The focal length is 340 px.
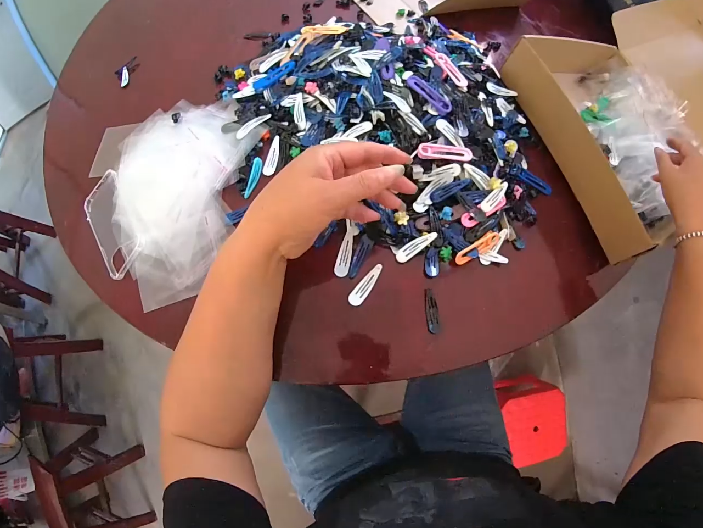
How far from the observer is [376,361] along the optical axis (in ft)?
1.06

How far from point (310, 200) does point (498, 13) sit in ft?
2.10

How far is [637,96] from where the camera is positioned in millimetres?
343

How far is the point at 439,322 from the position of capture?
326 mm

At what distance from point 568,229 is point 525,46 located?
254 mm

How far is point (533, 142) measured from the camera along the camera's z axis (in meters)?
0.38

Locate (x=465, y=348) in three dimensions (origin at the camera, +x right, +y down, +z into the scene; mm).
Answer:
(112, 86, 318)

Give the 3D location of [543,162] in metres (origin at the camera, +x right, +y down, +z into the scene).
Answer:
(0.247, -0.135, 0.376)

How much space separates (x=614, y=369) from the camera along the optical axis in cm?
78.7

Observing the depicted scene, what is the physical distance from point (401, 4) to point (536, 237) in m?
0.45

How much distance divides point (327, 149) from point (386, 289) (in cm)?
14.8

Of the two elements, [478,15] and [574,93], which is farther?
[478,15]

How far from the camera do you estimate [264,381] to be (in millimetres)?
288

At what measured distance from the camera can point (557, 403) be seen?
820 millimetres

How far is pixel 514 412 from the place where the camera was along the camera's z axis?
817mm

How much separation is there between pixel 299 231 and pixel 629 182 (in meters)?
0.44

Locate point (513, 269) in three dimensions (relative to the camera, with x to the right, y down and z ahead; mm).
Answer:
(179, 7, 347)

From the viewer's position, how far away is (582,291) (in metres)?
0.35

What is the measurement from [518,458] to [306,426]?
0.84m
